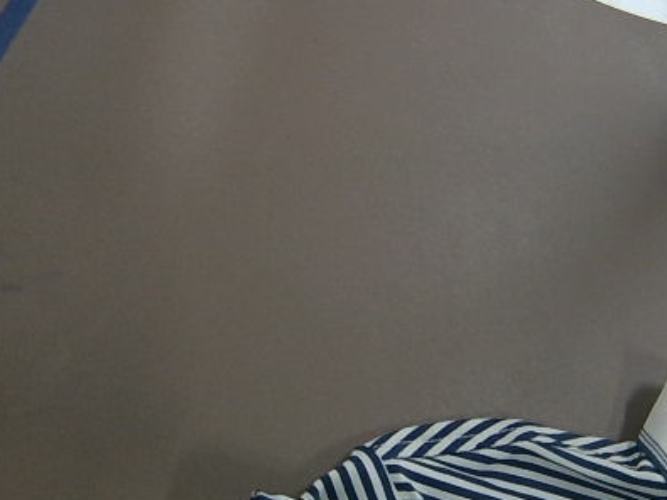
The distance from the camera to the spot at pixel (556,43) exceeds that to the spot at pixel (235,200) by 11cm.
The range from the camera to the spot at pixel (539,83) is 41cm.
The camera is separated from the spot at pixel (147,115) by 32cm.
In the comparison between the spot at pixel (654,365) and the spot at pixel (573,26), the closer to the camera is the spot at pixel (654,365).
